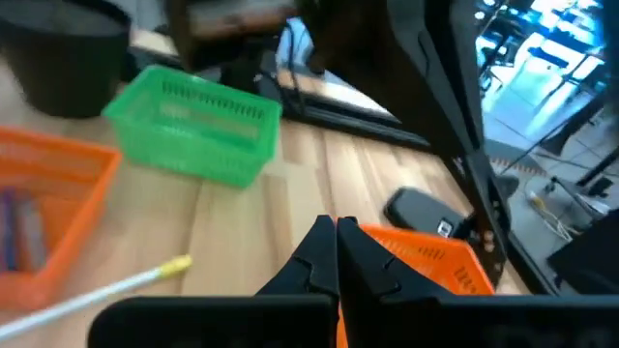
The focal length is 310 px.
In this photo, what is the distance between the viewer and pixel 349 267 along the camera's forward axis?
0.080m

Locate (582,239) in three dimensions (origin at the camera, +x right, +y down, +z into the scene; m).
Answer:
(1.561, 0.364, 1.765)

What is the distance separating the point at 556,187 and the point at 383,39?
3.583m

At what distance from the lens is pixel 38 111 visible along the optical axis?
0.316 meters

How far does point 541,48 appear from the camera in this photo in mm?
3723

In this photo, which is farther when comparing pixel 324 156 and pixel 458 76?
pixel 324 156

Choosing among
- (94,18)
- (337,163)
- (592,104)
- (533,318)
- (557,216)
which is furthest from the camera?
(592,104)

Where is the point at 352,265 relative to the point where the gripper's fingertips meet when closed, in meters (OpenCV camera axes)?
(0.000, 0.004, -0.032)

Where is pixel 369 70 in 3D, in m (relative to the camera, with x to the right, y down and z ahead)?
(0.026, -0.045, 0.133)

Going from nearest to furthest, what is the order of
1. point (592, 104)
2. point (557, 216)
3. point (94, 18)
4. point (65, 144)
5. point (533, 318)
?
point (533, 318)
point (65, 144)
point (94, 18)
point (557, 216)
point (592, 104)

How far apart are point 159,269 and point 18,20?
0.763 feet

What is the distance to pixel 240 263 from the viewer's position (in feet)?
0.882

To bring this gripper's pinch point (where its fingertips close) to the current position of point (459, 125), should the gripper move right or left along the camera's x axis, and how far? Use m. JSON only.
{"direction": "right", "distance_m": 0.054}

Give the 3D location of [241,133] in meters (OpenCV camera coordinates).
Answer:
(-0.085, -0.052, 0.395)

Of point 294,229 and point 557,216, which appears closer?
point 294,229

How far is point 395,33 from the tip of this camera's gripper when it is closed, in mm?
75

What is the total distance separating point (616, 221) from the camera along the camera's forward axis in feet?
5.441

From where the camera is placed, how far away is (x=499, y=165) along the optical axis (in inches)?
113.71

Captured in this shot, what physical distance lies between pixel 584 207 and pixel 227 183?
3.402 m

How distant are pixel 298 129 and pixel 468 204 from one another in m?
0.282

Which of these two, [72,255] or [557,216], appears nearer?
[72,255]

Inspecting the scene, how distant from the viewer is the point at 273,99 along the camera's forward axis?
45.8 cm

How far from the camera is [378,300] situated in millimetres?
61

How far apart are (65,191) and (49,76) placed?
4.53 inches

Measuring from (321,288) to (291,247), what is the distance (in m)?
0.245

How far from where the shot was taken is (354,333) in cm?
7.8

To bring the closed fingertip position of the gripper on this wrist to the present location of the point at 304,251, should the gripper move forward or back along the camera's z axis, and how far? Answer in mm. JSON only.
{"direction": "back", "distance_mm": 32}
